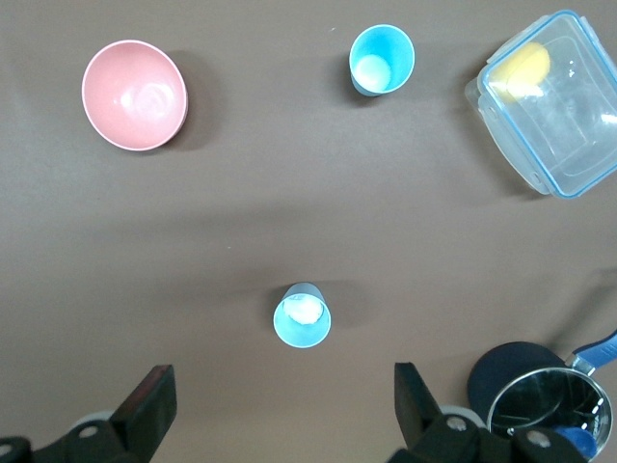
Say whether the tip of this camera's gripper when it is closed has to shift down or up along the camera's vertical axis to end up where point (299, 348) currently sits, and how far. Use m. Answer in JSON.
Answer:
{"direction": "down", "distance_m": 0.124}

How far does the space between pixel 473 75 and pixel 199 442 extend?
717mm

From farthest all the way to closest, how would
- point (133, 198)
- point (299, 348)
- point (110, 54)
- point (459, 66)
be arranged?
point (299, 348), point (133, 198), point (459, 66), point (110, 54)

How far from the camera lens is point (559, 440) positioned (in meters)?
0.09

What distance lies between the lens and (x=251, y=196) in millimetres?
549

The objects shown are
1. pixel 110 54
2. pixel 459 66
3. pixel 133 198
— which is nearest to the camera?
pixel 110 54

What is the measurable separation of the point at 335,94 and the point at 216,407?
0.53m

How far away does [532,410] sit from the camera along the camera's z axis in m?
0.58

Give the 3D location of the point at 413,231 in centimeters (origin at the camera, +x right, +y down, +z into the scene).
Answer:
(15.2, -0.3, 55.5)

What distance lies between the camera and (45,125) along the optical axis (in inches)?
21.02

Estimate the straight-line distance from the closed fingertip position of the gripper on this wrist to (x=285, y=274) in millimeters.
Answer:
408

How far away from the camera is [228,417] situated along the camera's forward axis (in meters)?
0.62

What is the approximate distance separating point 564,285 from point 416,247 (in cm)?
23.7

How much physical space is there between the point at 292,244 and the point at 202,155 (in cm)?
18.4

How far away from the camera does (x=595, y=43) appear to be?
0.44 meters

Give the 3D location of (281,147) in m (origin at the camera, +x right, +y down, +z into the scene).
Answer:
(-0.043, -0.123, 0.535)

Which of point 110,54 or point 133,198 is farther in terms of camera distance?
point 133,198

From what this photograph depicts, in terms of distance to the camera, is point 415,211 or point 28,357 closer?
point 415,211

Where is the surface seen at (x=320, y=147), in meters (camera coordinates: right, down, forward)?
(0.014, -0.123, 0.535)

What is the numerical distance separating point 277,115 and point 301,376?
0.41 meters

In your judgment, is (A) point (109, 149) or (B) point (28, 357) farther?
(B) point (28, 357)

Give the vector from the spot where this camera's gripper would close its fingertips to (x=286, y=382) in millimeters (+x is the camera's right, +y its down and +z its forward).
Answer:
(-28, 183, 440)

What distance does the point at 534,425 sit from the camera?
1.907 feet

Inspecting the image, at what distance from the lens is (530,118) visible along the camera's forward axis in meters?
0.46

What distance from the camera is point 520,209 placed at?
54.7 cm

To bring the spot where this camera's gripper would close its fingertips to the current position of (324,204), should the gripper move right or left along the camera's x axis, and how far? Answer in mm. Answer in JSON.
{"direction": "right", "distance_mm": 31}

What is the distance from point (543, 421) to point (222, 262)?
559 millimetres
